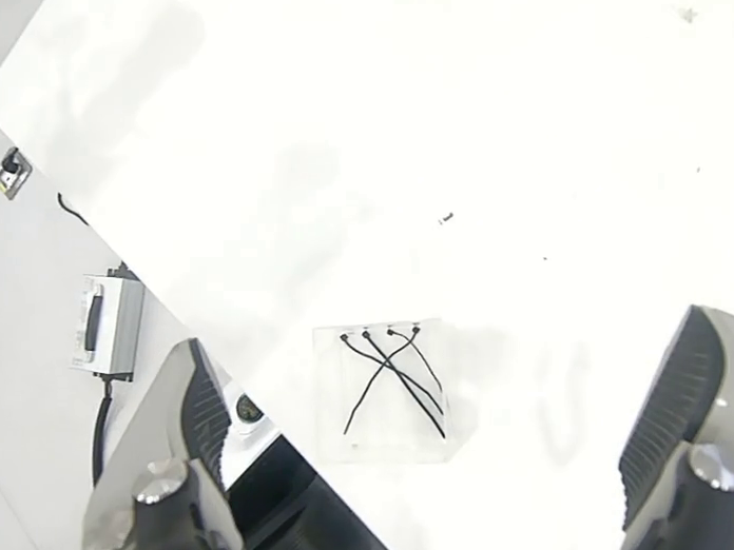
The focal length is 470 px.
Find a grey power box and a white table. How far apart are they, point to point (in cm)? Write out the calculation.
Grey power box: pixel (104, 321), depth ≈ 118.7 cm
White table: pixel (562, 48), depth ≈ 33.5 cm
Gap in the image plane ≈ 95.1 cm
Depth gap = 118.7 - 33.5 = 85.2 cm
Total distance = sqrt(gap in the image plane^2 + depth gap^2) = sqrt(95.1^2 + 85.2^2) = 127.7 cm
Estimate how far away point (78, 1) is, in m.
0.461
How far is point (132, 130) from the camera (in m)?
0.433
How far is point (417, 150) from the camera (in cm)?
36.0
